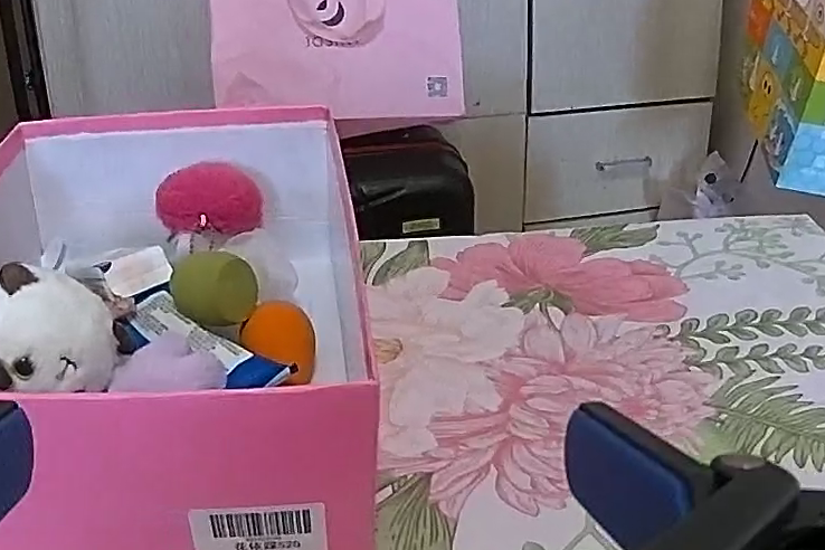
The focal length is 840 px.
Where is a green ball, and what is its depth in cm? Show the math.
Pixel: (215, 284)
Edges: (170, 288), (257, 288)
Apparent span = 257 - 170 = 87 px
Actual span ≈ 4.6 cm
Depth = focal length · actual span / apparent span = 840 · 4.6 / 87 = 44.4 cm
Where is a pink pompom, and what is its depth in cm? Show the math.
Pixel: (215, 193)
Edges: (155, 199), (262, 199)
Apparent span = 262 - 155 = 107 px
Actual span ≈ 6.4 cm
Depth = focal length · actual span / apparent span = 840 · 6.4 / 107 = 50.2 cm
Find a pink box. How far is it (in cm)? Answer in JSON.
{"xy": [127, 471], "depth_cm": 27.8}
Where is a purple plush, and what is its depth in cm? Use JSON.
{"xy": [166, 364], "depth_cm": 36.9}
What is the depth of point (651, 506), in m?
0.104
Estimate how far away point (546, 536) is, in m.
0.333
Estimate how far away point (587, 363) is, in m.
0.443
